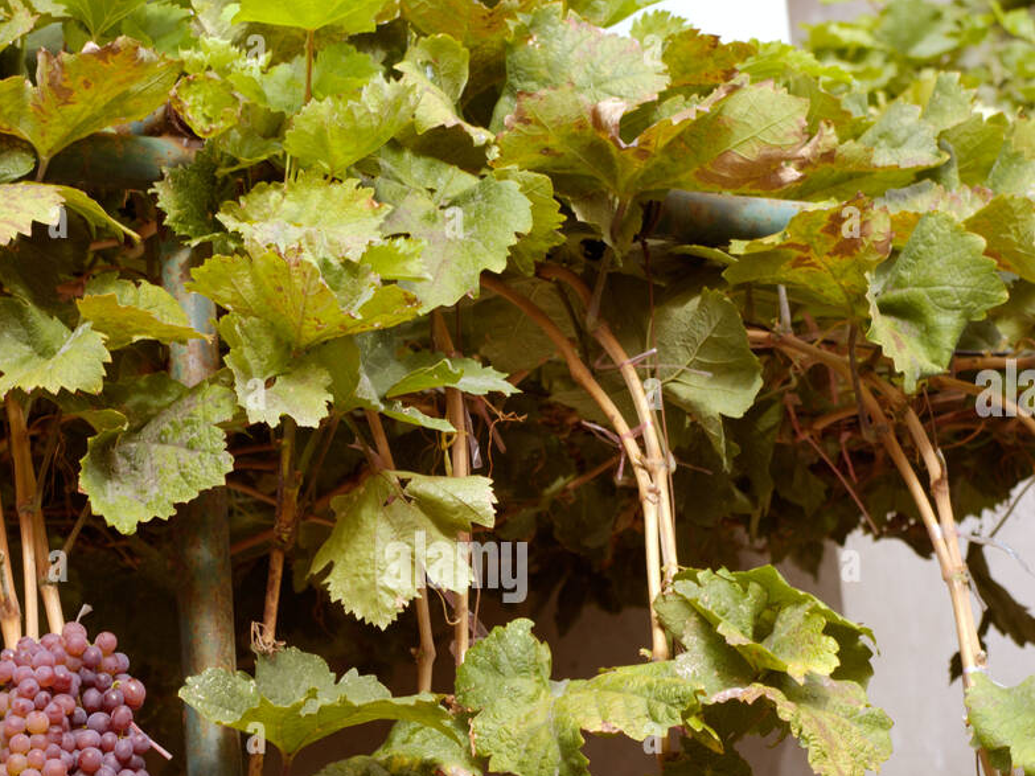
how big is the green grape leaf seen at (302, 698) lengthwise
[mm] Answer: approx. 208 millimeters
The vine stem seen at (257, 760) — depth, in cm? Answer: approx. 185.3 centimeters
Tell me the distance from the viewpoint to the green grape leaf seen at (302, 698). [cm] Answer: approx. 178.3 centimeters
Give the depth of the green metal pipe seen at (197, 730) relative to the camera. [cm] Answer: approx. 185.4 centimeters
